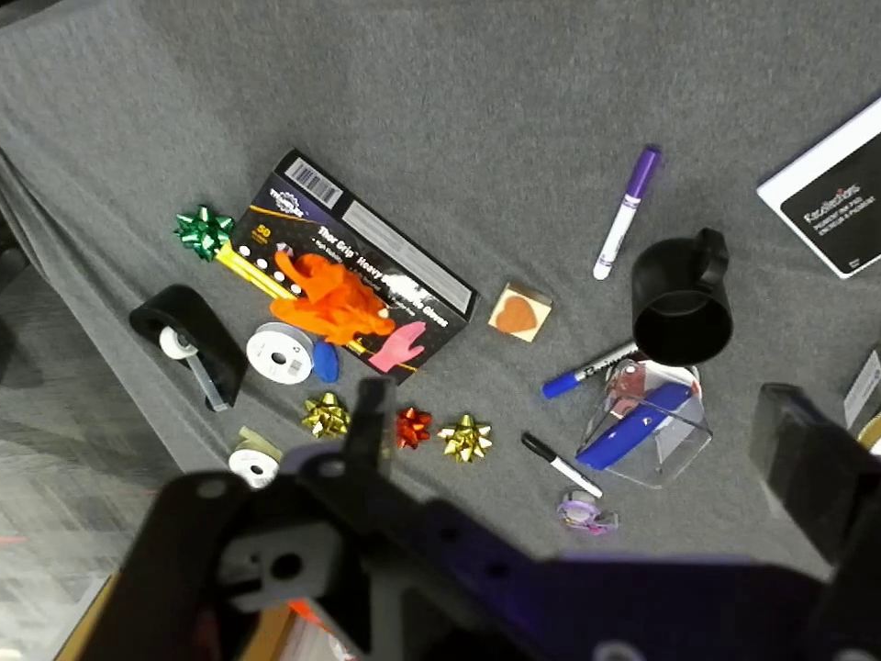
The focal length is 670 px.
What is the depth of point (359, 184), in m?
0.693
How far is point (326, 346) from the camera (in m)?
0.829
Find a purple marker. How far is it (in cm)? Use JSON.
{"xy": [650, 159], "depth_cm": 60.2}
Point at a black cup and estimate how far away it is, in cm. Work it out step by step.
Pixel: (682, 319)
Endpoints: (676, 238), (685, 365)
Apparent size = sqrt((685 - 676)**2 + (365 - 238)**2) = 127 px
Physical size ~ 12.0 cm
Distance = focal length * physical size / apparent size = 670 * 12.0 / 127 = 63.3 cm
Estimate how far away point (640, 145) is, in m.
0.609
